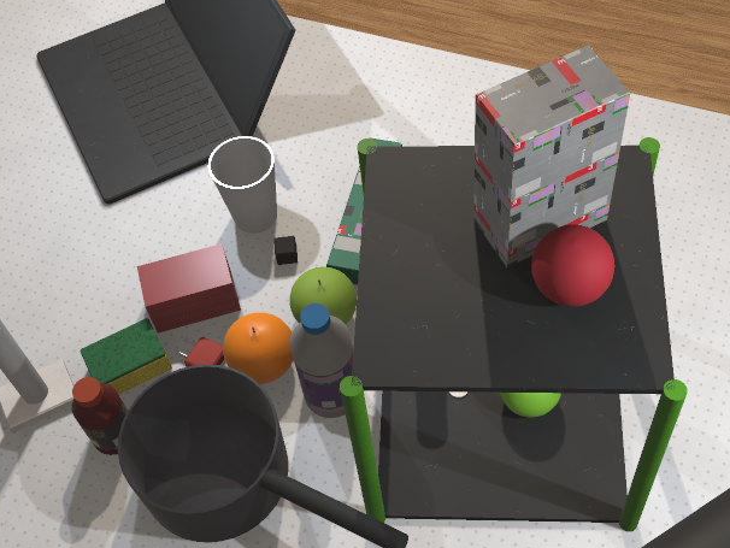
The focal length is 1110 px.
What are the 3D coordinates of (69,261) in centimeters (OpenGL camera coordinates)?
(-37.5, 1.5, -142.4)

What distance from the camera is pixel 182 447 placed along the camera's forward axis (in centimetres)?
126.9

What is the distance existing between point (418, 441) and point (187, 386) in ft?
0.870

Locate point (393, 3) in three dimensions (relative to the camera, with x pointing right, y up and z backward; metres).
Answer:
(0.065, 0.624, -2.565)

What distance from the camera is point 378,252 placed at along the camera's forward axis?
101.3cm

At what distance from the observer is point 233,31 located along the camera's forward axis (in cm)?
149.0

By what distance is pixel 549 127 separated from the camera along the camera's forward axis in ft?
2.802

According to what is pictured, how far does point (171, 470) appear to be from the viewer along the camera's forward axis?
1.255 meters

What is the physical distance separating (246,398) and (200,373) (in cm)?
6.2

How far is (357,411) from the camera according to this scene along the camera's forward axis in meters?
0.962

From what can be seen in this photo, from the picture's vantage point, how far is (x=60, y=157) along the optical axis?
4.980 ft

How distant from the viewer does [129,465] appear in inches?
47.11

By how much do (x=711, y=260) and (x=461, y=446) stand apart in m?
0.394

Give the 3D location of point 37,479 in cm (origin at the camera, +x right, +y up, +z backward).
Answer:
(-36.8, -23.2, -126.6)

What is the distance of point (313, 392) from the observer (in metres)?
1.228
